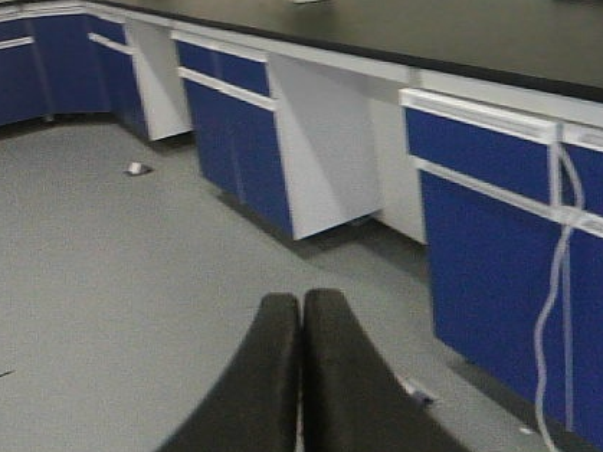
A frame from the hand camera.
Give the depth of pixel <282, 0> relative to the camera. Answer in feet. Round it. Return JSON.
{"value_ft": 8}
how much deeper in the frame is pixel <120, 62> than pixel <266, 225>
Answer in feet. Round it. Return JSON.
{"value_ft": 3}
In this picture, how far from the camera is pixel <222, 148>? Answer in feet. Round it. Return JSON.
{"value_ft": 8}
